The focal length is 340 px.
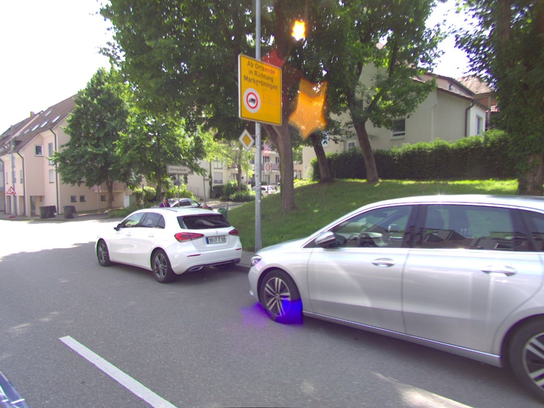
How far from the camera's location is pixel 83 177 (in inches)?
1162

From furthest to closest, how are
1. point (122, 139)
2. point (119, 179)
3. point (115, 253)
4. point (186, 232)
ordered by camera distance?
point (122, 139) > point (119, 179) > point (115, 253) > point (186, 232)

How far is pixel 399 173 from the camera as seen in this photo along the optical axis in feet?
62.4

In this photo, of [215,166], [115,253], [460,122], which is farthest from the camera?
[215,166]

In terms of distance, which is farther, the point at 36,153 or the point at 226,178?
the point at 226,178

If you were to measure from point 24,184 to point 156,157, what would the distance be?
1800 centimetres

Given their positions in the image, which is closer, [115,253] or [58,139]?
[115,253]

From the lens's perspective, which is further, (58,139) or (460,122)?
(58,139)

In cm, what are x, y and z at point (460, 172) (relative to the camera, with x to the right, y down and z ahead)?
(906, -148, 1667)

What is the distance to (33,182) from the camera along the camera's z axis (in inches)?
1406

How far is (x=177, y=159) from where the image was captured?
30.0m

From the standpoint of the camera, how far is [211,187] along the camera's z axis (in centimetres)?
4318

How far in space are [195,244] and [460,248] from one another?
14.7 feet

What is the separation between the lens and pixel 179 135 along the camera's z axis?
1272 inches

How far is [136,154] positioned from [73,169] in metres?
6.21

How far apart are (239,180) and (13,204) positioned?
2691 cm

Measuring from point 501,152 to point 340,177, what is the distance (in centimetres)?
889

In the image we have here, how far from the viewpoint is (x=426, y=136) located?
21623mm

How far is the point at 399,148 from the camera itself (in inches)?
898

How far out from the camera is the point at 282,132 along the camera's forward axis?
13165mm

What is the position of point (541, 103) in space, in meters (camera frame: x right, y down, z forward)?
(6.68, -2.43, 8.67)

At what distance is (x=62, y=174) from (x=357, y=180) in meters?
25.4

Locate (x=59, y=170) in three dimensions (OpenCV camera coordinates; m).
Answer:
(-19.44, -2.96, 30.34)
